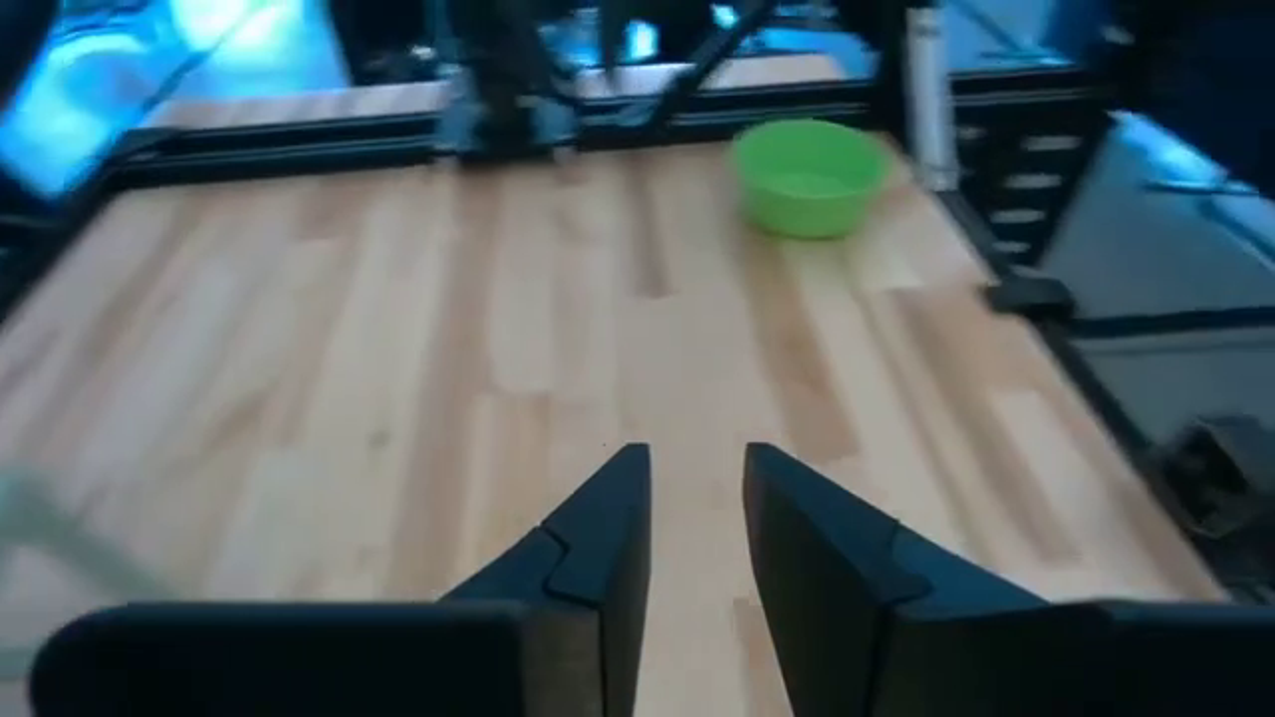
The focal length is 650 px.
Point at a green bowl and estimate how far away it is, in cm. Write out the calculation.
Location: (811, 166)
Edges: (740, 179), (883, 179)
Span in the image = 883 − 740 = 143 px
Physical span ≈ 11.3 cm
Distance from the camera = focal length × physical span ÷ span in the image = 650 × 11.3 ÷ 143 = 51.4 cm
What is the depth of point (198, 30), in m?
3.334
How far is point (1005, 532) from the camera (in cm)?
32.6
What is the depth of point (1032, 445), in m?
0.363
